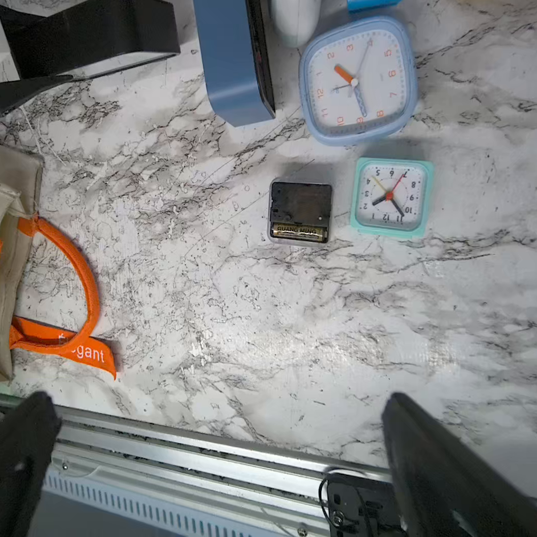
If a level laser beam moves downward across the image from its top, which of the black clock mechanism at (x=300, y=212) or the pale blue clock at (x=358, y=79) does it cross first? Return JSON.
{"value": "the pale blue clock"}

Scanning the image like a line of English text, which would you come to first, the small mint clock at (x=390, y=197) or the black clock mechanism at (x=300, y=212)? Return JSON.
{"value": "the black clock mechanism"}

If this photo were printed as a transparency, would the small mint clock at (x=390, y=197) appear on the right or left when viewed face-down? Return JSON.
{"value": "left"}

